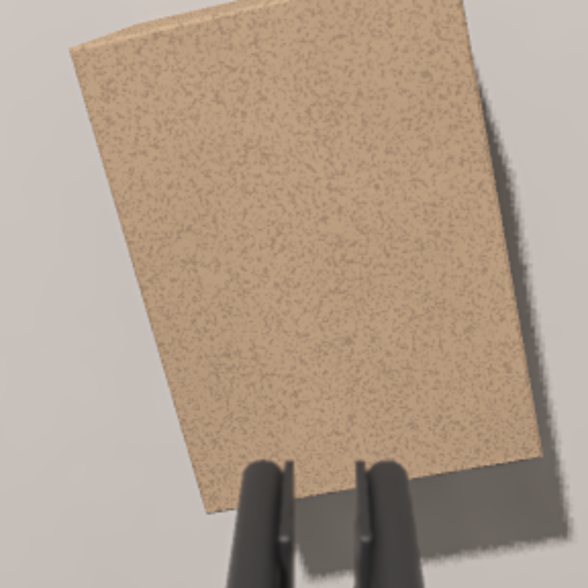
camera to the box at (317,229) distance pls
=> Around 22.1cm
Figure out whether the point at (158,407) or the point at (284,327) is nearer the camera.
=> The point at (284,327)
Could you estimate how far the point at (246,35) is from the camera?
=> Around 20.8cm
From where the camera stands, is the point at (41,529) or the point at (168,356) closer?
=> The point at (168,356)
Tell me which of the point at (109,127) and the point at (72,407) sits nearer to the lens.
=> The point at (109,127)
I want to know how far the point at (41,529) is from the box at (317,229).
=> Around 16.4cm
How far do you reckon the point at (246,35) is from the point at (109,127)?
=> Around 3.5cm
